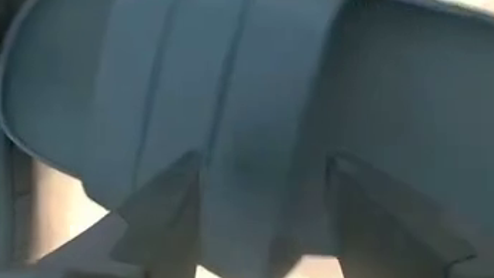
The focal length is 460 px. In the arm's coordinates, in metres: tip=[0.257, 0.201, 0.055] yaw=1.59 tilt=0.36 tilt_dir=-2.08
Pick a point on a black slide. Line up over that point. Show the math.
Black slide: pixel (244, 111)
Where the gripper would land: (277, 152)
Gap right in the picture ≈ -0.009 m
Gap up in the picture ≈ 0.010 m
Picture right, in the arm's axes = (cos(yaw), sin(yaw)) = (cos(1.59), sin(1.59)) = (-0.019, 1.000)
Picture up, in the arm's axes = (-sin(yaw), cos(yaw)) = (-1.000, -0.019)
Move = gap right * picture right + gap up * picture up = -0.009 * (-0.019, 1.000) + 0.010 * (-1.000, -0.019) = (-0.010, -0.009) m
Target = tip + move = (0.257, 0.201) + (-0.010, -0.009) = (0.247, 0.192) m
Length of the move = sqrt((-0.010)^2 + (-0.009)^2) = 0.013 m
Lined up to begin with (within 0.02 m)? 0.013 < 0.02, so yes
